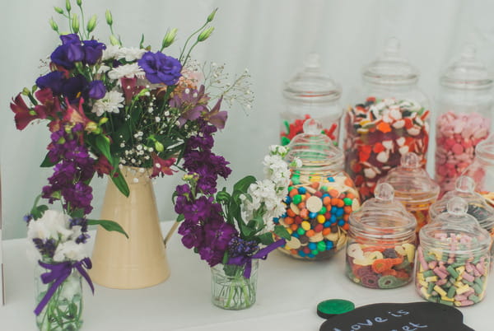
**Question:** How far off is the flower bouquet at <231, 218> from whoever took this picture?
(A) 3.18 m
(B) 1.46 m
(C) 15.23 m
(D) 6.96 m
**Answer:** B

**Question:** Is the jar of pink and white sweets at <461, 116> at less than 2.9 m from the camera?
(A) No
(B) Yes
**Answer:** B

**Question:** Measure the jar of pink and white sweets at <461, 116> to the purple ribbon bow at <61, 277>, straight line.
(A) 0.79 m
(B) 3.70 m
(C) 7.98 m
(D) 1.71 m
**Answer:** A

**Question:** Where along the depth axis is pixel <107, 56>, counting from the camera?
(A) 0.51 m
(B) 0.84 m
(C) 2.26 m
(D) 1.38 m
**Answer:** D

**Question:** Can you tell if the purple ribbon bow at <61, 277> is more than 2 m away from the camera?
(A) No
(B) Yes
**Answer:** A

